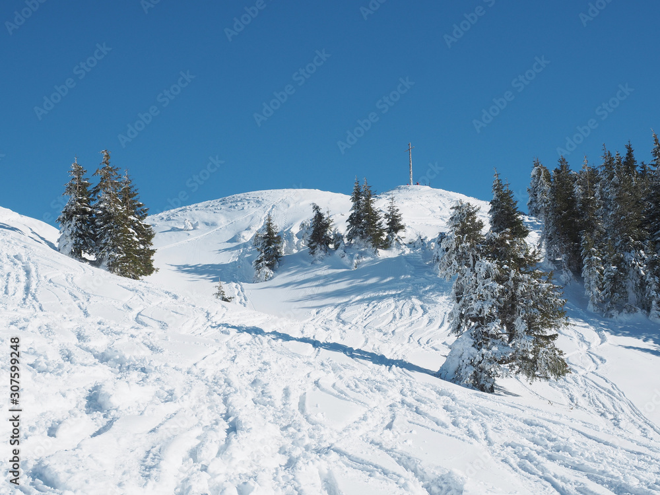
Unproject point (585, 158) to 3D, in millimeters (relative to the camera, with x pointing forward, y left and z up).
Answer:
(36312, -22493, 7886)

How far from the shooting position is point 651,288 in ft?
88.1

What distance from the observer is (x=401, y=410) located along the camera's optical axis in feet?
33.6

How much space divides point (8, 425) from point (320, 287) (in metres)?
28.6

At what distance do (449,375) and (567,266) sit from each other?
24147mm

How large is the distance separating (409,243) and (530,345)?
28.4 meters

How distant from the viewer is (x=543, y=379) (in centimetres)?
1559

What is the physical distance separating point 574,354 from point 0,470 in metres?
23.0

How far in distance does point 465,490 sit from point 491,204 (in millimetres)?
33605

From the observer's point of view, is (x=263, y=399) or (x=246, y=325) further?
(x=246, y=325)

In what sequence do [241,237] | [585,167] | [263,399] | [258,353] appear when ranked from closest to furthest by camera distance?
[263,399] < [258,353] < [585,167] < [241,237]

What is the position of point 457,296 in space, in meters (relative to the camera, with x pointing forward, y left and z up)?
(16.12, -4.97, -1.93)

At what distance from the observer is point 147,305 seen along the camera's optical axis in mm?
18672

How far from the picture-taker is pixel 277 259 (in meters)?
42.7

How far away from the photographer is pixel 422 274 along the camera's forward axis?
3469cm

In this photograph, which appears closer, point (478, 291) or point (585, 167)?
point (478, 291)

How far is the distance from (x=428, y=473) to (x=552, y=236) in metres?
32.8

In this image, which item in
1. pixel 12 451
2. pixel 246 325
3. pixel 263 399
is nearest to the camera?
pixel 12 451

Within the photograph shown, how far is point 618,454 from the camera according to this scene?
848cm

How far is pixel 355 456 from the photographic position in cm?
742

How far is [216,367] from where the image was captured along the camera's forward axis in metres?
11.9

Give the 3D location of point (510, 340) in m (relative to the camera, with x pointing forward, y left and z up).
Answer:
(15.16, -6.64, -3.41)

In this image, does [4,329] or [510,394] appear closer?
[4,329]
